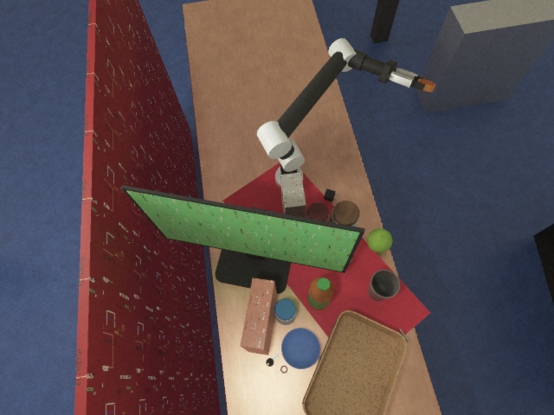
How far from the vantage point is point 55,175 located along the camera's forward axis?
2.42 meters

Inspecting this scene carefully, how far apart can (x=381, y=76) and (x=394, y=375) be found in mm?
855

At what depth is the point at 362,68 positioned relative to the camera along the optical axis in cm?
122.6

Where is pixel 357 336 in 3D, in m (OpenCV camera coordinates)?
(0.228, 0.364, 1.093)

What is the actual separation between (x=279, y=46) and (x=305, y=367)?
1202 mm

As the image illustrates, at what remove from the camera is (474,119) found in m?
2.48

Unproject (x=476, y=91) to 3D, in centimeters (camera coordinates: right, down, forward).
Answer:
(122.8, -71.7, 238.9)

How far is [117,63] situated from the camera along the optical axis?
1.20 m

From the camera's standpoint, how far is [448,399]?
183.7 cm

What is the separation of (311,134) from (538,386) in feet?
5.41

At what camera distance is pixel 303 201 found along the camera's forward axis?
1.08 m

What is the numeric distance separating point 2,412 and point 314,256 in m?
1.89

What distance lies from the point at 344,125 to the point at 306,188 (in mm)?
290

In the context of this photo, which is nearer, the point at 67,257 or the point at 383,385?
the point at 383,385

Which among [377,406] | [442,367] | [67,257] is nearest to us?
[377,406]

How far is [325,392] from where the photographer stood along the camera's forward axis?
3.407ft

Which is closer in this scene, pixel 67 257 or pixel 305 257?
pixel 305 257

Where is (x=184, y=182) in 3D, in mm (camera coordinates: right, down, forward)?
(-469, -125, 1973)

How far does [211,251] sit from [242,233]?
0.29 meters

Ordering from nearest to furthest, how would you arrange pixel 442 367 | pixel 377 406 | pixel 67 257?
pixel 377 406 < pixel 442 367 < pixel 67 257

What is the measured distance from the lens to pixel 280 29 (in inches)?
63.00

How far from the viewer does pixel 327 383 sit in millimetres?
1047

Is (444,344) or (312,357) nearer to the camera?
(312,357)
